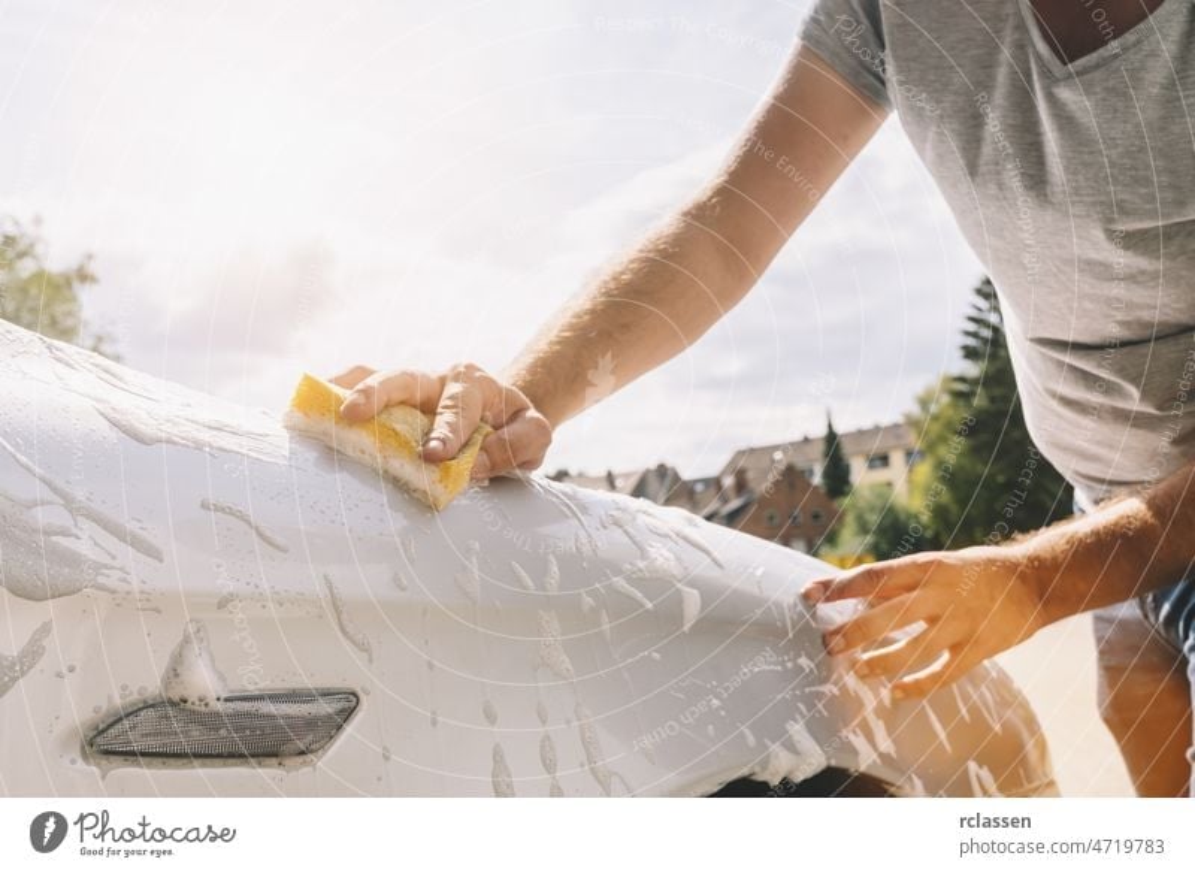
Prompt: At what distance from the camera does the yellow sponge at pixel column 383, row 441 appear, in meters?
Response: 1.22 metres

